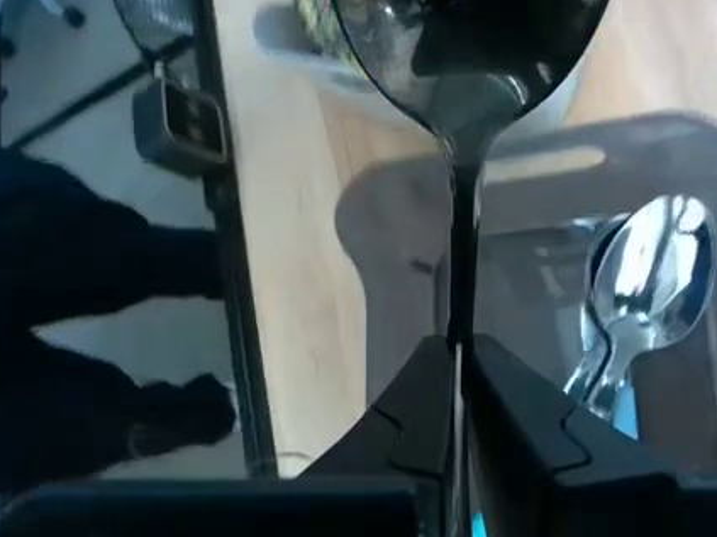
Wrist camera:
Question: Check whether the distance from the camera to the dark spoon at column 461, row 22 is below 0.05 m. Return a boolean.
Answer: False

Question: Check whether the distance from the camera to the grey tray at column 551, row 144 is below 0.11 m. Return a boolean.
Answer: False

Question: Check whether the distance from the camera to the point at column 258, row 55 is below 0.7 m. Return a boolean.
Answer: True

Question: Check whether the distance from the camera to the point at column 233, row 155 is below 0.2 m. Return a boolean.
Answer: False

Question: Check whether the distance from the camera to the point at column 597, row 453 is below 0.04 m. Return a boolean.
Answer: False

Question: Check whether the distance from the camera to the point at column 229, row 222 is below 0.23 m. Return a boolean.
Answer: False

Question: Tell me which of the point at column 246, row 278 and the point at column 504, row 56 is more distant from the lens. Answer in a sentence.
Answer: Of the point at column 246, row 278 and the point at column 504, row 56, the one with the larger depth is the point at column 246, row 278.

Question: What is the depth value of the point at column 290, row 458? Report lengths in m. Answer in a sentence.
Answer: The z-distance from the camera to the point at column 290, row 458 is 0.296 m.

